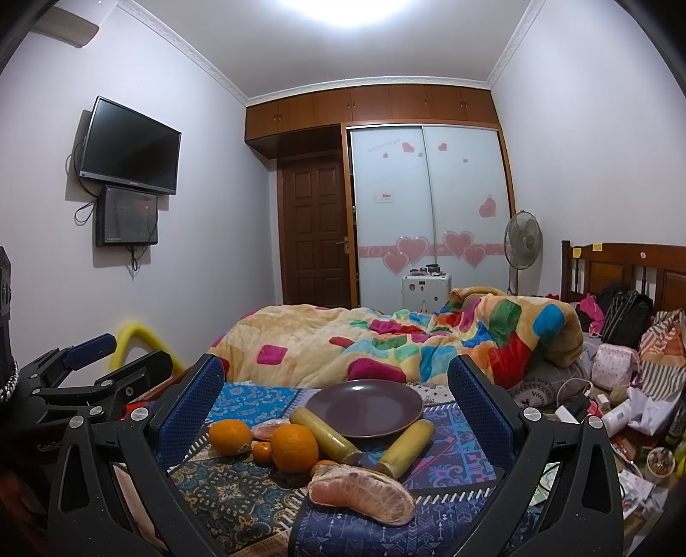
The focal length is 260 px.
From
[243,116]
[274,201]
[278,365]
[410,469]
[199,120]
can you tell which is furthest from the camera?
[274,201]

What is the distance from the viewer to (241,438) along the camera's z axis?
295 mm

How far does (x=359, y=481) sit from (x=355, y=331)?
0.804 metres

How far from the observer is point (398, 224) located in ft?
7.254

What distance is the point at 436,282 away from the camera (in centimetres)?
182.1

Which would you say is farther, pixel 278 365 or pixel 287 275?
pixel 287 275

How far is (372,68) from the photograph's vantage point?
1828 mm

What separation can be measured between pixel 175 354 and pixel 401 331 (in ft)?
4.493

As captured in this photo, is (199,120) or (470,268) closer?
(199,120)

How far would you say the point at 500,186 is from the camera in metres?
1.950

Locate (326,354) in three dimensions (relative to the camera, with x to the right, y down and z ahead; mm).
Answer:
(-24, 208, 773)

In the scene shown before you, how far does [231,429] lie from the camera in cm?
29.9

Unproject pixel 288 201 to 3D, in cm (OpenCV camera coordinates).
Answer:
(-54.4, -97.5, 299.1)

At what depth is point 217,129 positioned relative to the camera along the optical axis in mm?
1849

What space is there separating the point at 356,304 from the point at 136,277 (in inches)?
68.86

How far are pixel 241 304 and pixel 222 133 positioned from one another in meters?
1.604

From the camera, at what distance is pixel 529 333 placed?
571 mm
